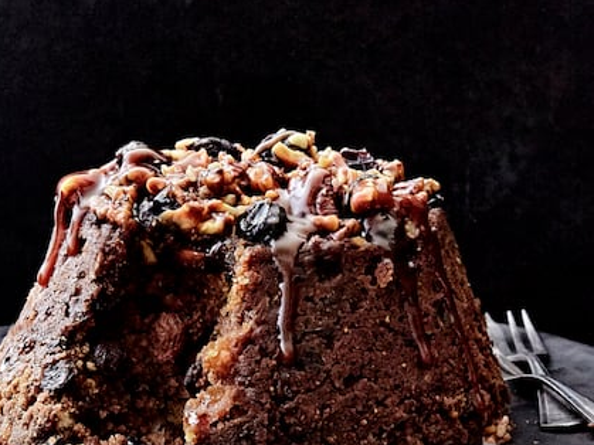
Input: If I'm looking through this camera, how far away is the silver fork at (539,366)? Use a full sentence.
Output: In camera coordinates, the silver fork at (539,366) has a depth of 0.854 m.
